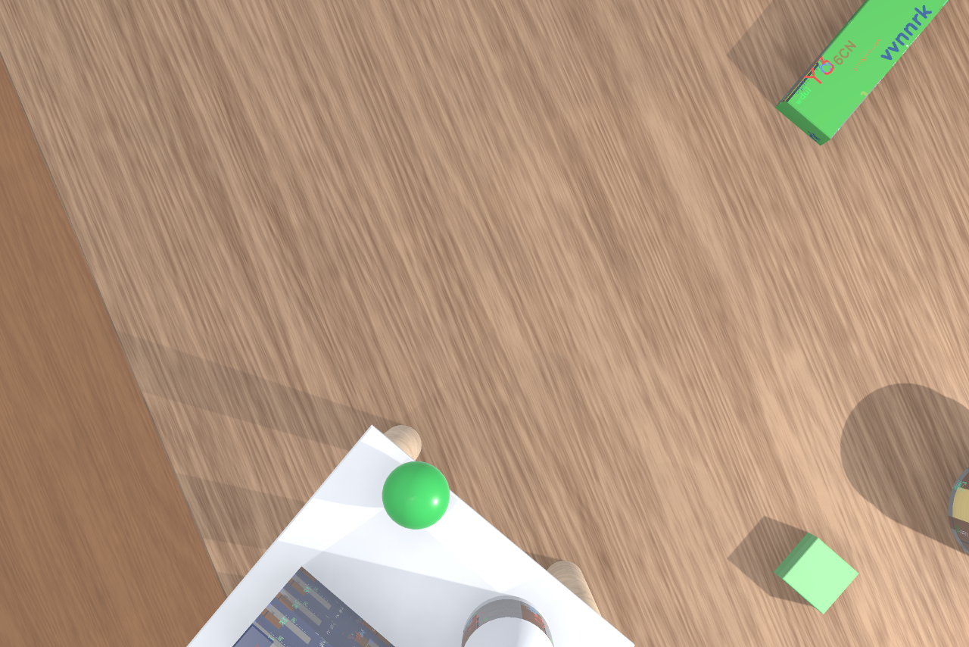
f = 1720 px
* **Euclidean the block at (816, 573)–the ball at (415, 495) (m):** 0.4
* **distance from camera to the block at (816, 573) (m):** 1.2
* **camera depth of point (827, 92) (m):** 1.2
